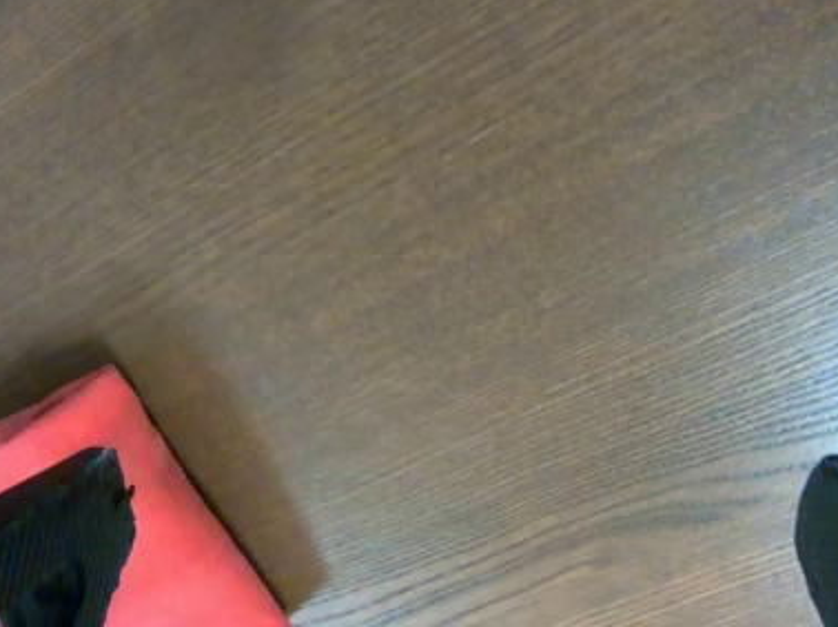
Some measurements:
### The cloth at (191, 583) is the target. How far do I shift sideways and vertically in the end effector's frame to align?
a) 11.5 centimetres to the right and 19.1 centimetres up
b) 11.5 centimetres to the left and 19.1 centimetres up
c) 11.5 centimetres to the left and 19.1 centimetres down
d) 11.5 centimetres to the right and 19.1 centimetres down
c)

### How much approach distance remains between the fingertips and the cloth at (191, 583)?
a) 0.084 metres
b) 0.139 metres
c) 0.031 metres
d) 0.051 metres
b)

